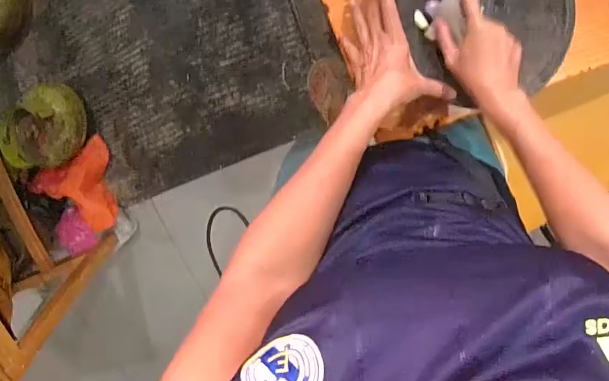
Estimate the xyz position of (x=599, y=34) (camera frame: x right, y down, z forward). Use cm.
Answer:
(42.8, -23.0, 50.6)

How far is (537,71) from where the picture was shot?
490 millimetres

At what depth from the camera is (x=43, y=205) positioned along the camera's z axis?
1.27m

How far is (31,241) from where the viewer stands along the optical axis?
1.16 m

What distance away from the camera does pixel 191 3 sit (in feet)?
3.85

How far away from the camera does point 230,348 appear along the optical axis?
263 millimetres

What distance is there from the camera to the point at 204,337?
0.28 m

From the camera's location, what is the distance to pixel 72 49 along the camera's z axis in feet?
3.92

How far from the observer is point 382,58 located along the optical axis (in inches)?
17.90

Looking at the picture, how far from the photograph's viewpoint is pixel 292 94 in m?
1.27

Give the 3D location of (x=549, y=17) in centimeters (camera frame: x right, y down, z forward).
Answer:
(30.5, -22.1, 46.0)

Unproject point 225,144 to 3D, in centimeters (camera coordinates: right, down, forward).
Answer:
(-24.4, -13.7, 132.6)
